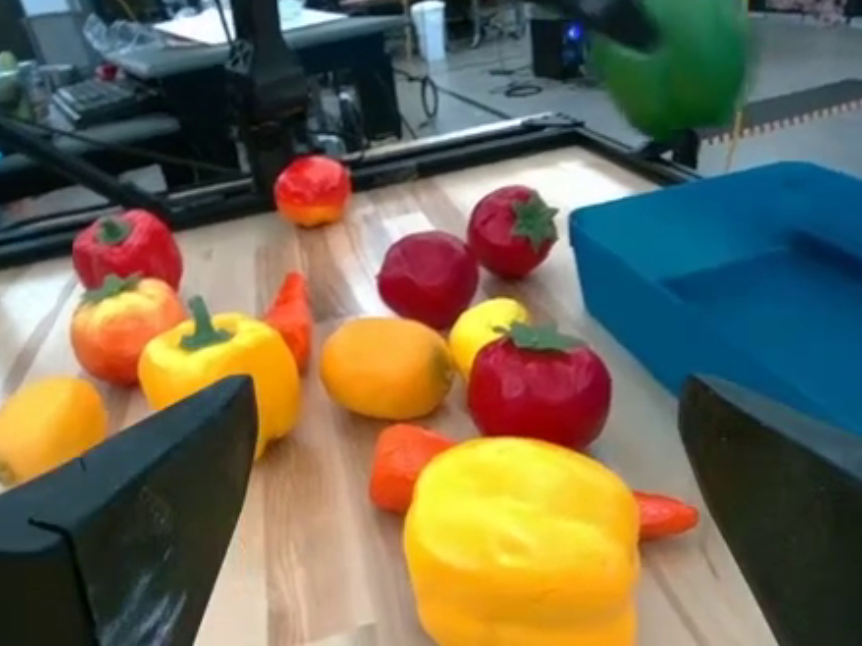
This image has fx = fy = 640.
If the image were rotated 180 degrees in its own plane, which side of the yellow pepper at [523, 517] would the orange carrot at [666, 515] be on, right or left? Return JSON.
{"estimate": "left"}
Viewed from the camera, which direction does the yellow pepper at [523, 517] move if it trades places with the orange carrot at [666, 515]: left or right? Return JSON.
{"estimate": "right"}
